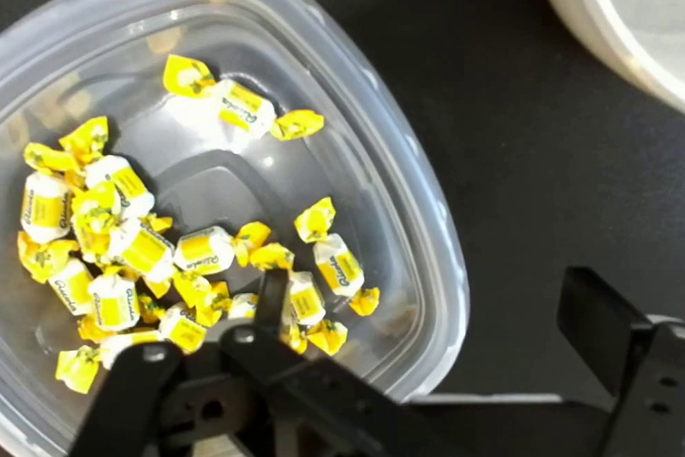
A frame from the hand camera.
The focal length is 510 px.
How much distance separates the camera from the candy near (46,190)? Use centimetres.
20.4

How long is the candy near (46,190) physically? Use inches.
1.1

